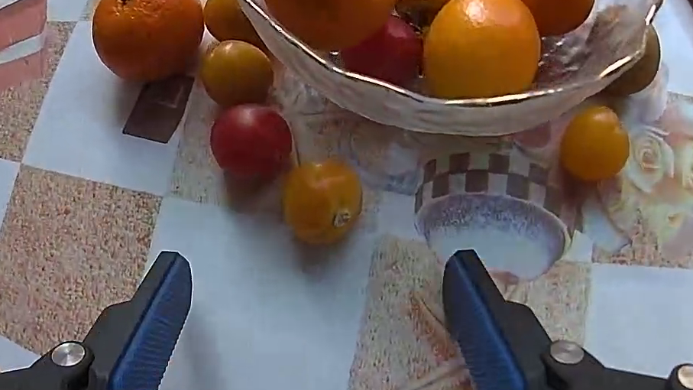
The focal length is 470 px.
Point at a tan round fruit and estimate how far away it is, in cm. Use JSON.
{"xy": [235, 72], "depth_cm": 13.6}
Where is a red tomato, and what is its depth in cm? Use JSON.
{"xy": [252, 141], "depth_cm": 12.7}
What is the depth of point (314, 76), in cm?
10.7
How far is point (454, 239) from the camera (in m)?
0.13
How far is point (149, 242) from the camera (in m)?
0.14
